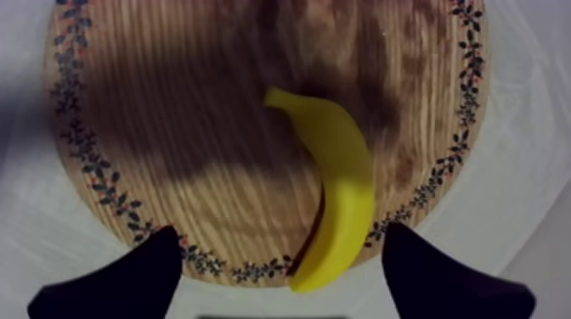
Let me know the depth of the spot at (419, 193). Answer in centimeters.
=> 24.8cm.
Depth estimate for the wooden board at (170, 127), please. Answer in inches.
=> 7.3in.
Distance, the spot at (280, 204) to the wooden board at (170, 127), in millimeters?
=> 91mm.
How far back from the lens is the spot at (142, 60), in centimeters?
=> 16.4cm.
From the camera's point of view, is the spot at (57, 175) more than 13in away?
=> No.
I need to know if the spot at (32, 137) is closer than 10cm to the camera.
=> No.
